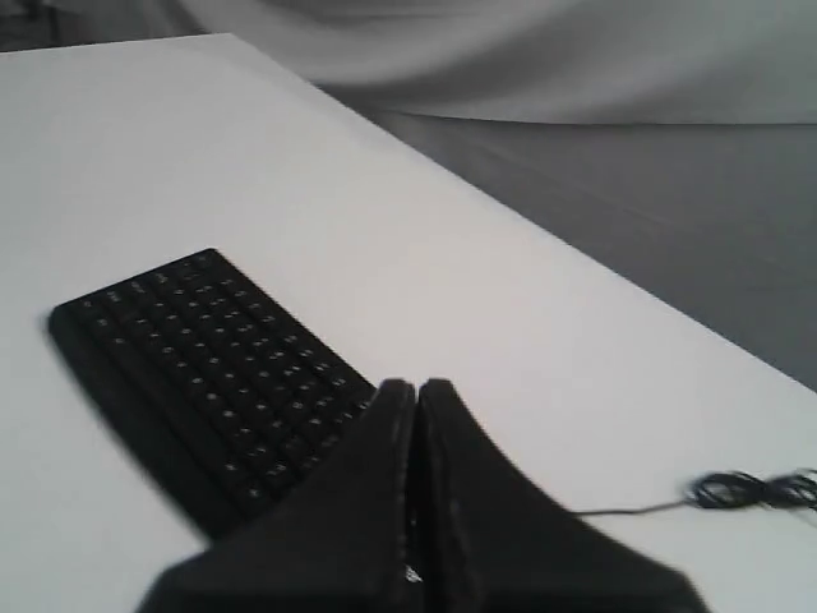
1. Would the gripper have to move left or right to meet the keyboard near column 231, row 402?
Pretty sure it's left.
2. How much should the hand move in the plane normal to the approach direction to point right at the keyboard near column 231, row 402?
Shift 11.8 centimetres to the left and 15.2 centimetres down.
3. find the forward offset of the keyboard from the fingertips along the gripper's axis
Roughly 27.1 centimetres.
